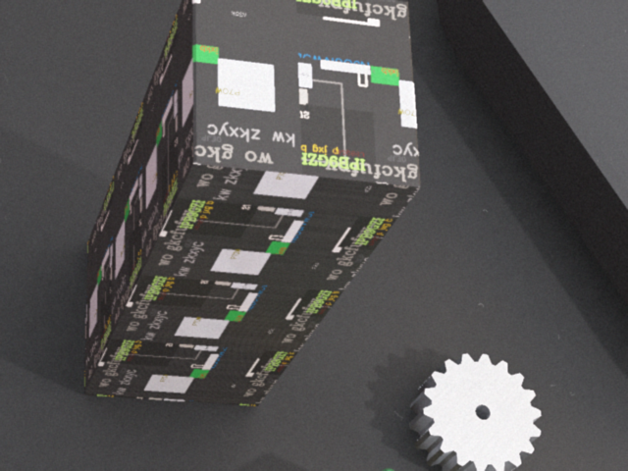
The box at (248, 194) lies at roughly 0.52 m from the camera.
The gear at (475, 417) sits 0.70 m from the camera.
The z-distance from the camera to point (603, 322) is 0.76 m.
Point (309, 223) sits 0.54 m from the camera.
